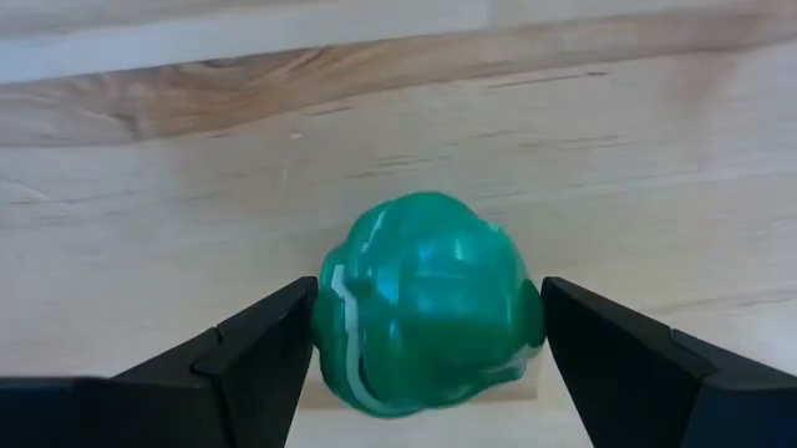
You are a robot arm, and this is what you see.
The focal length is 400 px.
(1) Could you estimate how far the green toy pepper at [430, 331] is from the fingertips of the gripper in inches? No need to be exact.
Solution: The fingertips are 1 inch from the green toy pepper at [430, 331].
